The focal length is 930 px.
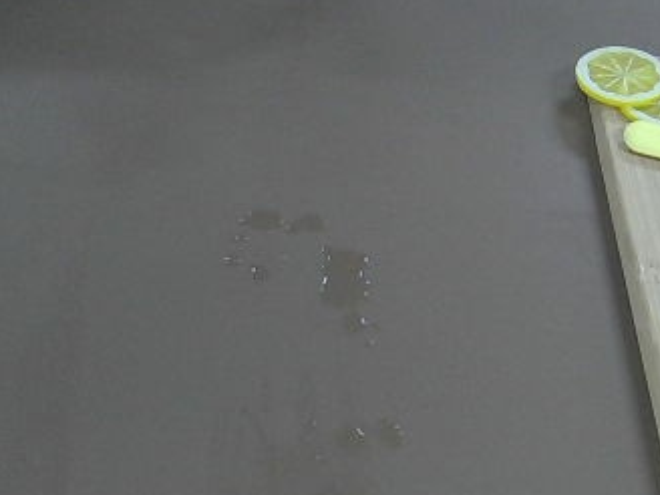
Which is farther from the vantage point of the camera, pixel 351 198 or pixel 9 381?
pixel 351 198

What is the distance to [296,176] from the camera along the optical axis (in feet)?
1.71

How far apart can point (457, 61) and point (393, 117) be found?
73 millimetres

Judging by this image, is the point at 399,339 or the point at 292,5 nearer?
the point at 399,339

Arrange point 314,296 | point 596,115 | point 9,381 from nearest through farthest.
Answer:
point 9,381
point 314,296
point 596,115

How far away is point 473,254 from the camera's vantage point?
0.49 metres

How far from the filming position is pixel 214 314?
1.497ft

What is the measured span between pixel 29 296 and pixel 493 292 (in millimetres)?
228

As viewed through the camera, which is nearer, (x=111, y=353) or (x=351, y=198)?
(x=111, y=353)

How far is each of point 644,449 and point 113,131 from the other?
0.33 meters

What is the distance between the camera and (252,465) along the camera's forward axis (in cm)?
40.3

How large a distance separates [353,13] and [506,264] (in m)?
0.23

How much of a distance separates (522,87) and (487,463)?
0.27 m

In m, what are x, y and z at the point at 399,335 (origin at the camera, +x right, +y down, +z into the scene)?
(0.034, 0.043, 0.454)

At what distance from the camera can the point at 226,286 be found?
0.47 metres

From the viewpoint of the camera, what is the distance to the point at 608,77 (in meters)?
0.56

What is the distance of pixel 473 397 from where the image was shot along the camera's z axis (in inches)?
16.99

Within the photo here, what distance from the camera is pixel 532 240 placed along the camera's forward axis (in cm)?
50.0

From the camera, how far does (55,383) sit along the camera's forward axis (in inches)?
16.78

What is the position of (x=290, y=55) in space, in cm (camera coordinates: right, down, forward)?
(-2.4, -12.0, 59.3)

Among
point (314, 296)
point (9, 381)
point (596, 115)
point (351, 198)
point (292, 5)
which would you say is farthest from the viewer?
point (292, 5)

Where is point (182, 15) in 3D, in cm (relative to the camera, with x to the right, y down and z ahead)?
(-9.3, -14.7, 61.1)
